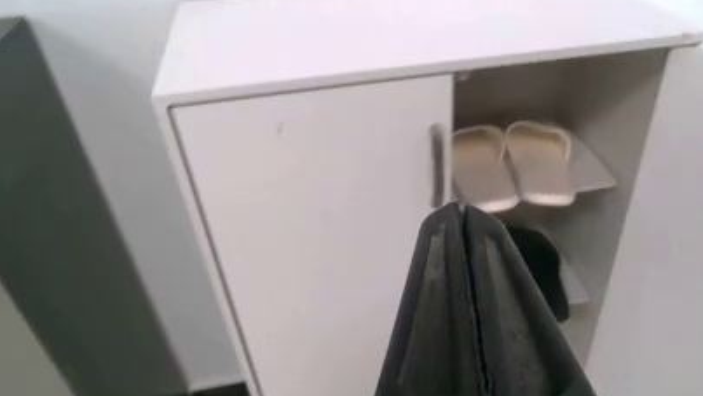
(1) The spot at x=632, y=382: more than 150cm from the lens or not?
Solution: no
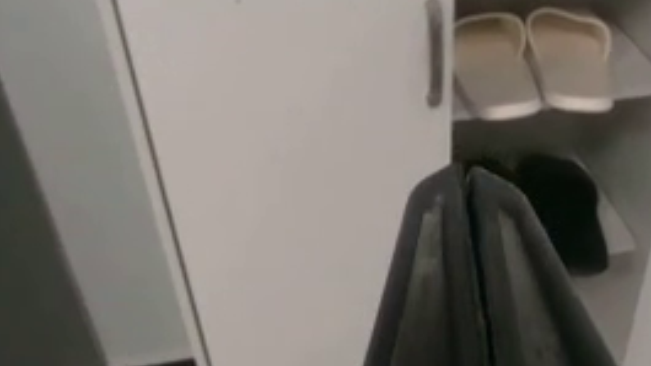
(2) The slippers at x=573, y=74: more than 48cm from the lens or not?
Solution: yes
